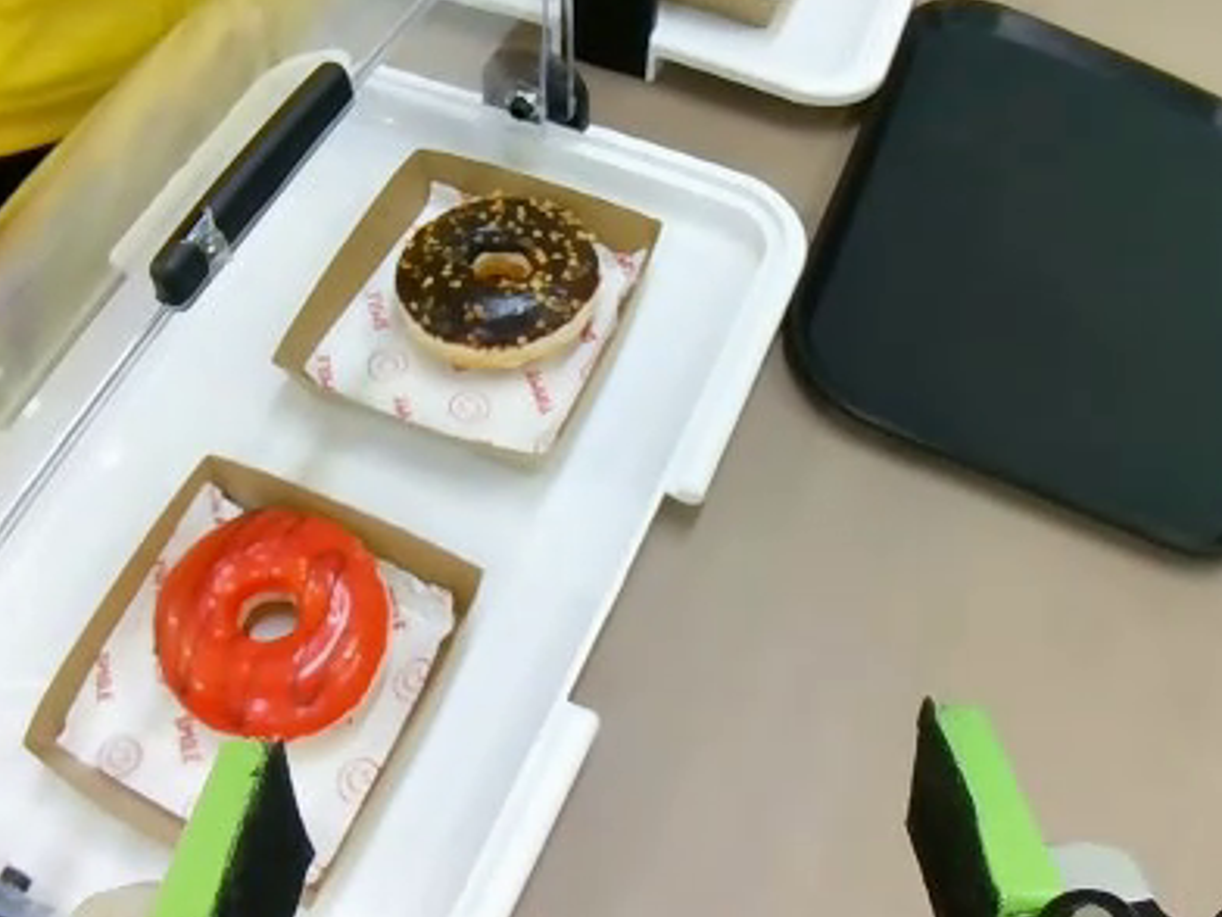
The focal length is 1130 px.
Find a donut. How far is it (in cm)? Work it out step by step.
Location: (291, 687)
Edges: (156, 607), (385, 639)
Size in the image = sqrt((385 - 156)^2 + (639 - 607)^2) = 231 px
True size: about 8.9 cm
Distance = focal length * true size / size in the image = 1130 * 8.9 / 231 = 43.5 cm
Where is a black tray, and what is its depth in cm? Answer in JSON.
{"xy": [1039, 291], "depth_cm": 53.7}
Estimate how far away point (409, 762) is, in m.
0.413
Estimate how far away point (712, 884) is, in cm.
39.2
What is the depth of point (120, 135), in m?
0.339
